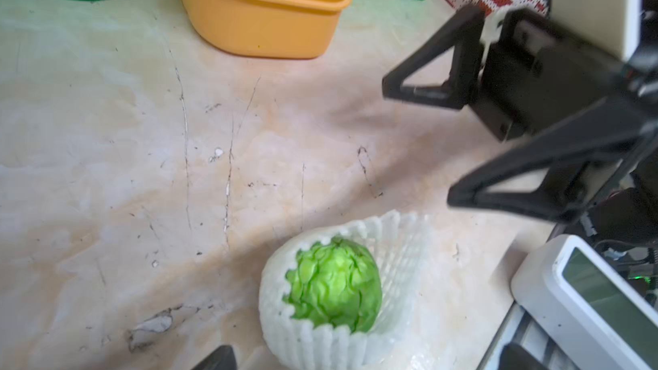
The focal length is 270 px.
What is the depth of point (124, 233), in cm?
16.1
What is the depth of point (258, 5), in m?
0.23
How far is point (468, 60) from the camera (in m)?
0.20
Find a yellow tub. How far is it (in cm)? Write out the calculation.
Pixel: (262, 12)
Opposite edges: (187, 13), (340, 13)
Span in the image = 340 - 187 = 153 px
Actual span ≈ 13.7 cm
Depth = focal length · actual span / span in the image = 270 · 13.7 / 153 = 24.2 cm
